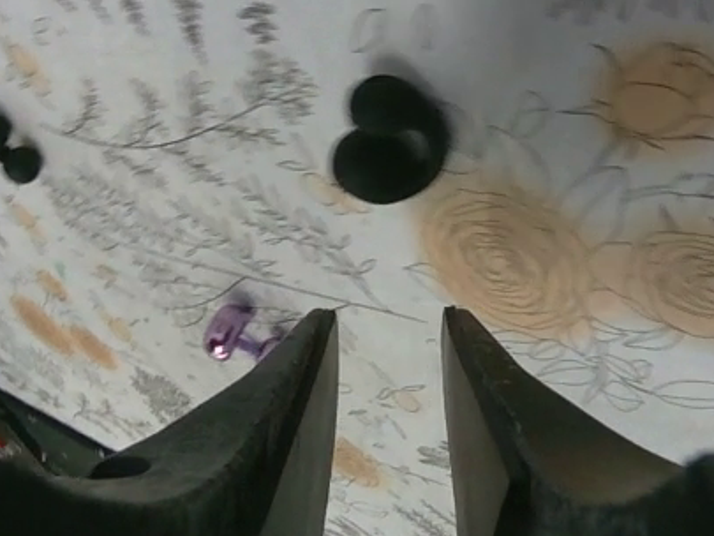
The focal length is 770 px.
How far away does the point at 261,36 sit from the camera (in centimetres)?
16.0

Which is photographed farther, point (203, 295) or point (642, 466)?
point (203, 295)

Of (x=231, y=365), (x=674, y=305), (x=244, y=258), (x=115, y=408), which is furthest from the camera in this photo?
(x=115, y=408)

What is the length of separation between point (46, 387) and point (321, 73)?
0.36 m

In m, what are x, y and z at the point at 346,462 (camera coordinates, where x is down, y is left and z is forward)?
(0.071, 0.004, 0.284)

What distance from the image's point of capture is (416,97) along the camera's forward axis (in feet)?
0.47

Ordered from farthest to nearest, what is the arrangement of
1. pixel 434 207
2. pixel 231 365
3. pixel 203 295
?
pixel 231 365, pixel 203 295, pixel 434 207

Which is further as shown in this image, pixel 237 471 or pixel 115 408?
pixel 115 408

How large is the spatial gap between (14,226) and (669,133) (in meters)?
0.27

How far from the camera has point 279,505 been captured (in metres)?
0.08

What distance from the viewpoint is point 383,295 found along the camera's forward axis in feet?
0.65

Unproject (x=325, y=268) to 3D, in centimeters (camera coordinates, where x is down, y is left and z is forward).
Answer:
(0.0, 0.8, 20.5)

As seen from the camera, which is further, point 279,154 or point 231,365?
point 231,365

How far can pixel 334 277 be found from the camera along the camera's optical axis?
20.6 centimetres

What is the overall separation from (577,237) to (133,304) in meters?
0.20

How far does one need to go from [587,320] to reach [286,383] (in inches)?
3.27

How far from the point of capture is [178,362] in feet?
1.02

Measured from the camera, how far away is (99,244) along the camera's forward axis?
0.915 ft

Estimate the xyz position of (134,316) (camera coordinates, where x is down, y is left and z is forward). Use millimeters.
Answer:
(19, 87, 306)

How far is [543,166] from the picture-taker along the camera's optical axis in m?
0.14

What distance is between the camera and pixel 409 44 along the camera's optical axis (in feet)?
0.46

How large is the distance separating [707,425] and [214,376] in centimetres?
19.0

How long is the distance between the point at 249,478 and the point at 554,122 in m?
0.09
